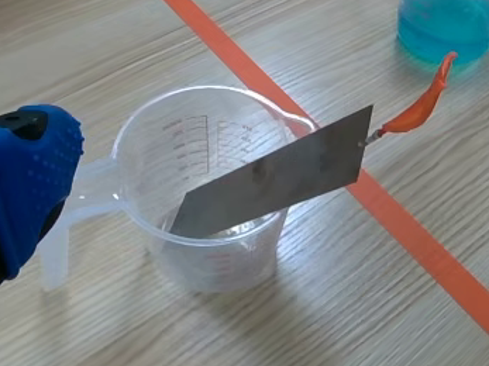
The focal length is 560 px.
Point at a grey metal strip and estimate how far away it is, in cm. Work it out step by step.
Location: (281, 183)
Edges: (265, 156), (288, 206)
Span in pixels = sqrt((288 - 265)^2 + (206 - 156)^2) = 55 px
Actual span: about 2.3 cm
Depth = focal length * actual span / span in pixels = 560 * 2.3 / 55 = 23.4 cm
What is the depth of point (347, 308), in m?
0.309
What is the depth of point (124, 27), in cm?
45.9
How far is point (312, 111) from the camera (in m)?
0.404
